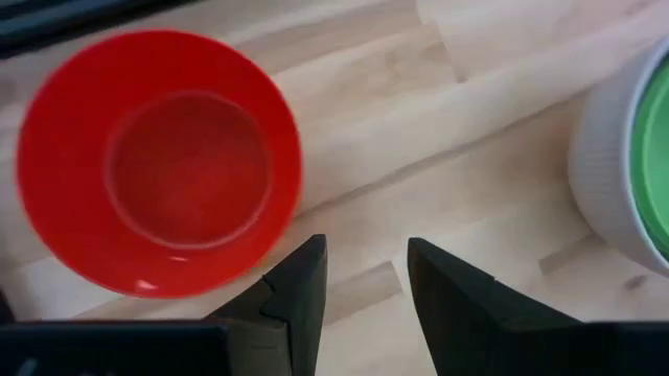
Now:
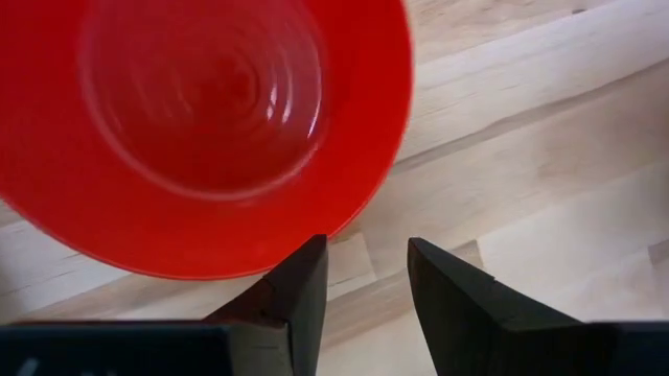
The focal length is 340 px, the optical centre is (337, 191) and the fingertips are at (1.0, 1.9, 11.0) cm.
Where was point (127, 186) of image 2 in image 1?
[116, 231]
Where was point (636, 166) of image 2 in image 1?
[525, 196]
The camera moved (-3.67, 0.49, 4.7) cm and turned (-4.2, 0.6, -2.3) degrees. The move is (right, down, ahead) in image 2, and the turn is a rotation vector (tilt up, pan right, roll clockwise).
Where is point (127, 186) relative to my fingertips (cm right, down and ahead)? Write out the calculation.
Match in image 1: (116, 231)
Lens distortion: small, but the parallax is too slight for a reliable depth
Depth ≈ 12.9 cm
Right of the camera = (x - centre x) × depth / focal length = (127 - 337) × 12.9 / 340 = -8.0 cm
Down from the camera = (y - centre y) × depth / focal length = (186 - 191) × 12.9 / 340 = -0.2 cm
From the fingertips = (right, down, depth) - fingertips = (-8.0, -0.2, 12.9) - (1.0, 1.9, 11.0) = (-9.0, -2.1, 1.9) cm
Would closing now pinch that exact spot? no
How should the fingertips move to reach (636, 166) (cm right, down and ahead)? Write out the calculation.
Match in image 1: (525, 196)
Lens distortion: small
Without the rotation = (525, 196) rotated by (4.2, -0.6, 2.3) degrees = (521, 179)
Parallax in x = 521 - 636 = -115 px
Pixels from centre = 521 - 337 = 184 px
Depth = (focal length × move right - pixels from centre × move ahead) / parallax = (340 × (-3.67) - 184 × 4.7) / (-115) = (-1247.8 - 864.8) / (-115) = -2112.6 / (-115) = 18.4 cm
Right of the camera ≈ 16.4 cm
Down from the camera ≈ -1.4 cm
From the fingertips = (right, down, depth) - fingertips = (16.4, -1.4, 18.4) - (1.0, 1.9, 11.0) = (15.4, -3.3, 7.4) cm
Would closing now pinch that exact spot? no
